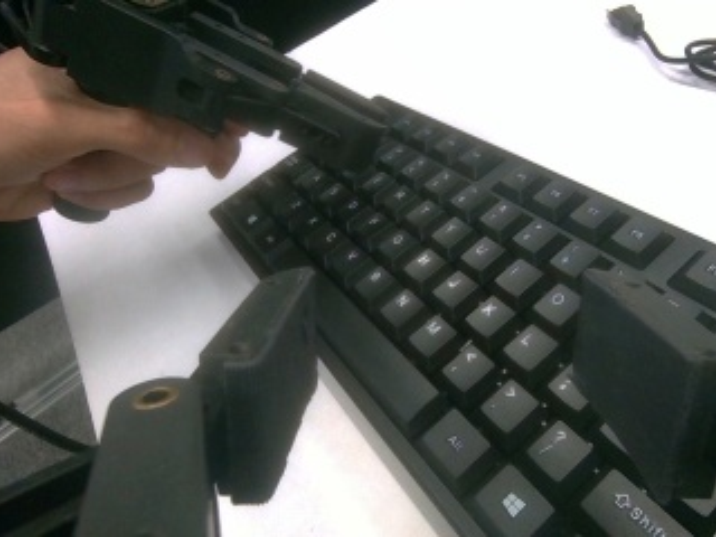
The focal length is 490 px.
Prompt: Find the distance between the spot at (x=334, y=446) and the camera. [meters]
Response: It's about 0.179 m away.

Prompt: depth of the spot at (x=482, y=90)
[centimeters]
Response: 30.9 cm or so.

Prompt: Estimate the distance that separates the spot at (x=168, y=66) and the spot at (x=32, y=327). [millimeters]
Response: It's about 1536 mm.

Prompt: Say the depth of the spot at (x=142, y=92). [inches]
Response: 7.1 in, roughly.

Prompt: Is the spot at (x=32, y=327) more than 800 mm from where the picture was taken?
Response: Yep

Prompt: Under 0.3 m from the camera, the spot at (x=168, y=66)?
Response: Yep

